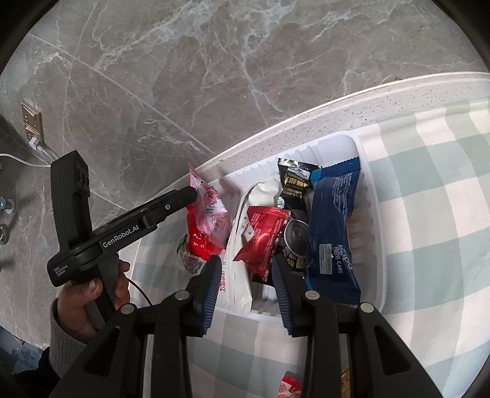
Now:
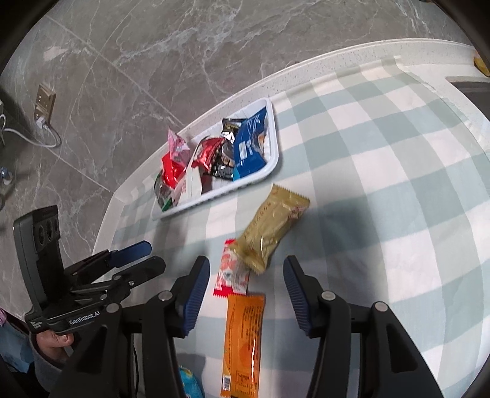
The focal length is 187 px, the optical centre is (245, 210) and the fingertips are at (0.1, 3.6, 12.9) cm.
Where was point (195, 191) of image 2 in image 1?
[241, 300]
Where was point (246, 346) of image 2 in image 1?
out of view
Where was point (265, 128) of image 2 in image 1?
[358, 203]
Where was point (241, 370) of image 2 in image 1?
out of view
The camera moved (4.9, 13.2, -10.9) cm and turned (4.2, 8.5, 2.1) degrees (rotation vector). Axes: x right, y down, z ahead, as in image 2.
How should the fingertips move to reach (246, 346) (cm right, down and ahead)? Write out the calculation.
Match in image 1: out of view, so can't triangulate
Estimated depth ≈ 14.6 cm
Right of the camera ≈ 0.1 cm
Down from the camera ≈ 13.2 cm
From the fingertips = (right, down, depth) - fingertips = (0.1, 13.2, 14.6) - (0.1, 3.6, 12.9) = (0.0, 9.6, 1.7) cm
Between the fingers? no
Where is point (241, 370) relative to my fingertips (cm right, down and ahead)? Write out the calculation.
Match in image 1: out of view, so can't triangulate
Estimated depth ≈ 13.5 cm
Right of the camera ≈ -0.4 cm
Down from the camera ≈ 16.0 cm
From the fingertips = (right, down, depth) - fingertips = (-0.4, 16.0, 13.5) - (0.1, 3.6, 12.9) = (-0.5, 12.4, 0.6) cm
Between the fingers? no
